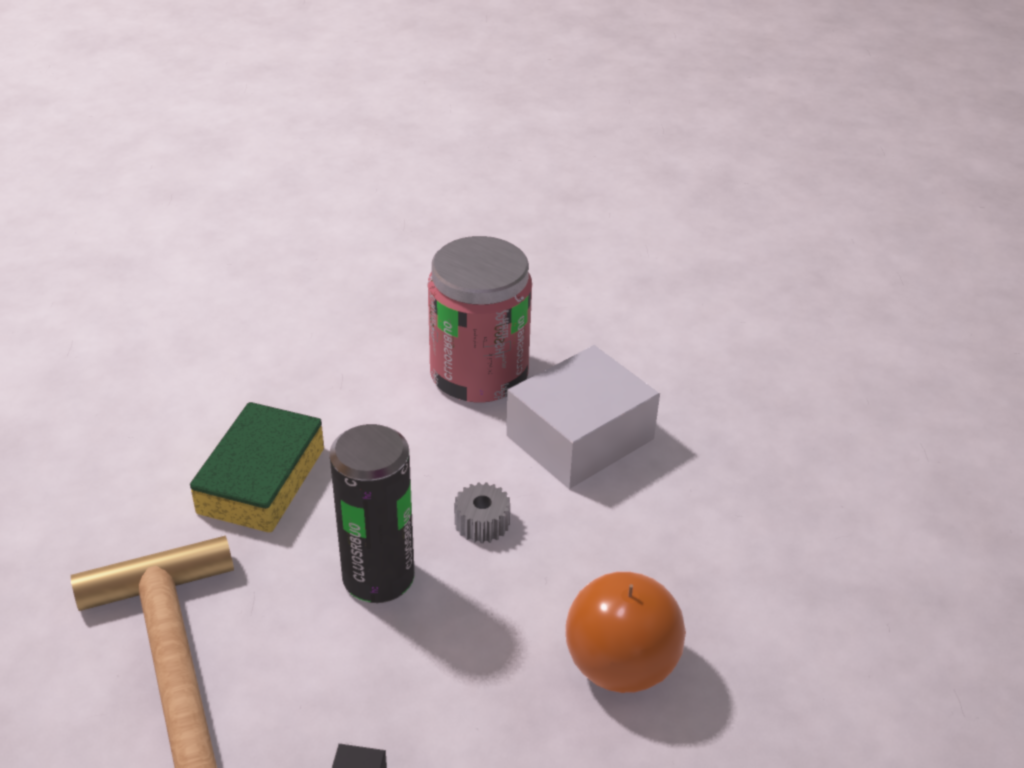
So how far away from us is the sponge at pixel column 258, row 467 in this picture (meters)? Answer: 0.946 metres
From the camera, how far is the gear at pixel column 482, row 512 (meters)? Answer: 0.931 metres
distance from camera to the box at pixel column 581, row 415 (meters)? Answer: 0.972 metres
